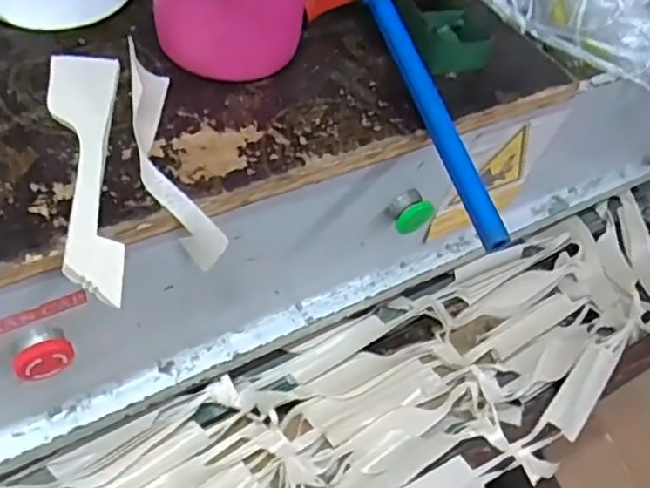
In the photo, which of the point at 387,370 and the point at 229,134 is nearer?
the point at 229,134

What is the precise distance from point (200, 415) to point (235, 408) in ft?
0.110

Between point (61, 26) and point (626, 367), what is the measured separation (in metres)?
0.658

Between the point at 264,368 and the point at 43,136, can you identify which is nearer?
the point at 43,136

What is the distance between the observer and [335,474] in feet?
1.978

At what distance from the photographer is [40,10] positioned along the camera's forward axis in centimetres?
53.7

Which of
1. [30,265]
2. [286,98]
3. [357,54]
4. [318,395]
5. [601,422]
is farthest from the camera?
[601,422]

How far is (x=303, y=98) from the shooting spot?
521 millimetres

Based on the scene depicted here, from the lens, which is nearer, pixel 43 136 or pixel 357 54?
pixel 43 136

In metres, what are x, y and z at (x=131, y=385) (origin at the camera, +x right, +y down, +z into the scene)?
(-0.169, 0.123, 0.573)

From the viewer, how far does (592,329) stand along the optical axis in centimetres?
76.9

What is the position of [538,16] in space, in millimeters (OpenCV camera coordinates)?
(253, -269, 763)

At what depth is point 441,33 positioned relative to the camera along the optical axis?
59.1 cm

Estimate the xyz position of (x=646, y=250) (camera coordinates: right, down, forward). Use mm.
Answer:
(433, 9, 878)

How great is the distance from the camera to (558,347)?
72.9 centimetres

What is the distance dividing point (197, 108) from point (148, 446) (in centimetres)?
31.2

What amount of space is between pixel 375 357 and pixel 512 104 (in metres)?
0.298

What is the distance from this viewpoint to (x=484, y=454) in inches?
24.66

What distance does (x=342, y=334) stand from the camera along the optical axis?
0.704 metres

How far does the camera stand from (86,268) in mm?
389

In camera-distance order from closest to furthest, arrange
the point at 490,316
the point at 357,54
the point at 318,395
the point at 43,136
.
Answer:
the point at 43,136
the point at 357,54
the point at 318,395
the point at 490,316

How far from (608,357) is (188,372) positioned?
452 mm

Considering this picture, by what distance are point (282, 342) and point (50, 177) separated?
28.9 cm
